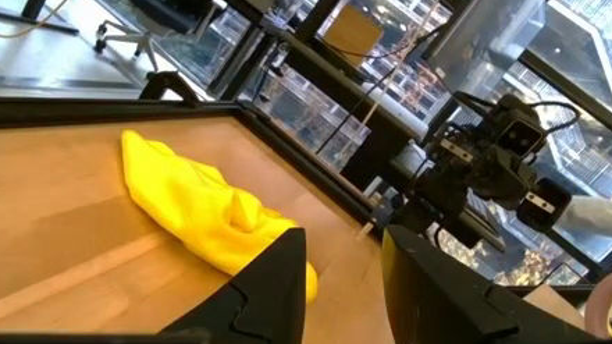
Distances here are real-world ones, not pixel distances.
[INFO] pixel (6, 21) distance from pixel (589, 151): 148 in.
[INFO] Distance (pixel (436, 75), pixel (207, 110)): 24 in.
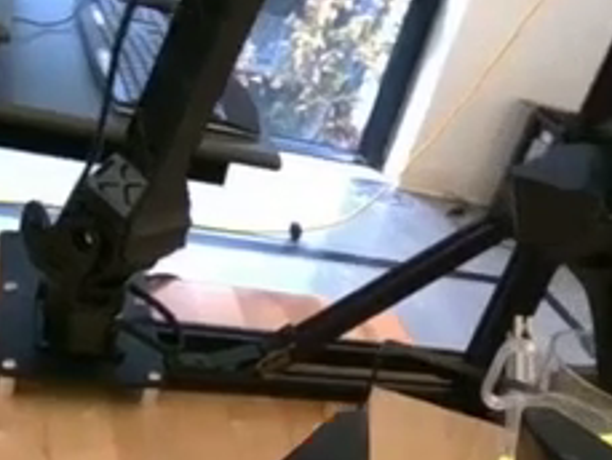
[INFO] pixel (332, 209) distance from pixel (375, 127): 23 in.
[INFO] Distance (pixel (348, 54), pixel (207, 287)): 112 in.
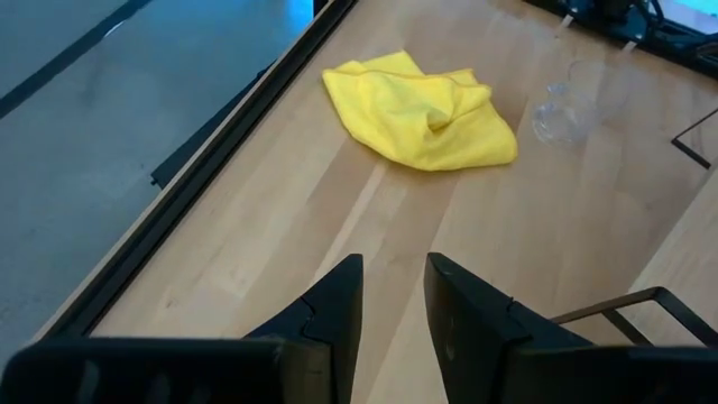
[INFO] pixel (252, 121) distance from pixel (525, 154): 13 in.
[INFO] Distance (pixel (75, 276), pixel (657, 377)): 58 in.
